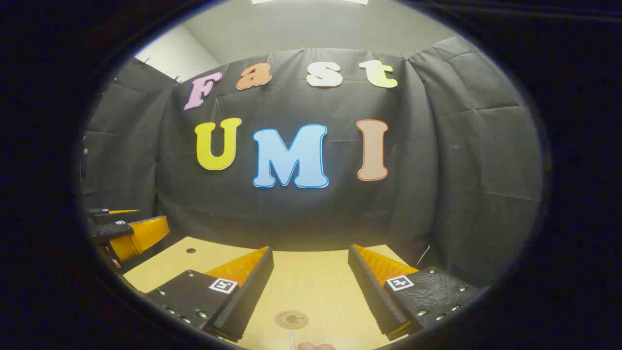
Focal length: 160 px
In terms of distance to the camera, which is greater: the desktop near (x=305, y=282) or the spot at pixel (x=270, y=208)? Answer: the spot at pixel (x=270, y=208)
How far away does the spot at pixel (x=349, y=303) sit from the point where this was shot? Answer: approx. 33.4 centimeters
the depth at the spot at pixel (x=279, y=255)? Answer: approx. 66.2 centimeters
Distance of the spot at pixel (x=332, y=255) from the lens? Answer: approx. 64.3 centimeters
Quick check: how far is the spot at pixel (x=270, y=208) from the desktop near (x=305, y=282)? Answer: approx. 39.0 centimeters
